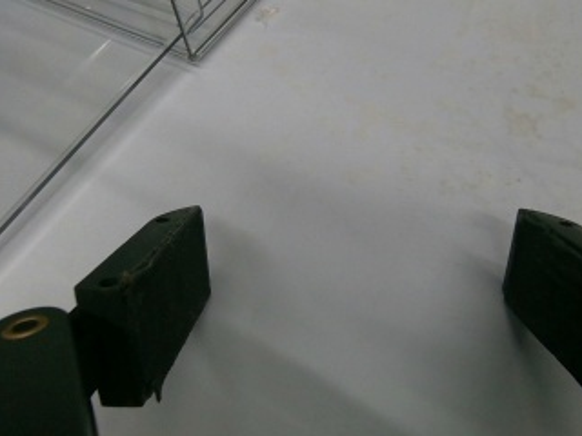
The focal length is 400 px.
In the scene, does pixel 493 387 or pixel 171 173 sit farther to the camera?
pixel 171 173

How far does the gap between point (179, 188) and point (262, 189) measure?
1.00 inches

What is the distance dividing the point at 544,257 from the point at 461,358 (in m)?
0.04

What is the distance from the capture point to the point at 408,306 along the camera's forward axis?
103mm

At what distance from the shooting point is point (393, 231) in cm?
11.3

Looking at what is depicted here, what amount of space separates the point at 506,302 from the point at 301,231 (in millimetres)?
59

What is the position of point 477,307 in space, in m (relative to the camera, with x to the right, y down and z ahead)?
(0.050, 0.024, 0.102)

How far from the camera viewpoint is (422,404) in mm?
92

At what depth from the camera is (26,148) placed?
0.435 feet

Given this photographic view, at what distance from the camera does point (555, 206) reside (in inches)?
4.47

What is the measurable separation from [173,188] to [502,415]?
108mm

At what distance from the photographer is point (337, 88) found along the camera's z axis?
0.453 ft

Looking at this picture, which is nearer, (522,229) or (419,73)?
(522,229)

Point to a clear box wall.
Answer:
[55, 155]

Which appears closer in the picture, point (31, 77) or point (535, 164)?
point (535, 164)

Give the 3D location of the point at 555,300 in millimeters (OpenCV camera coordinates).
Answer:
(52, 16, 73)

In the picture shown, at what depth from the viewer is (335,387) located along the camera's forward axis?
3.74 inches

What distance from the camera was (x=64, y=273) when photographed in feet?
0.37
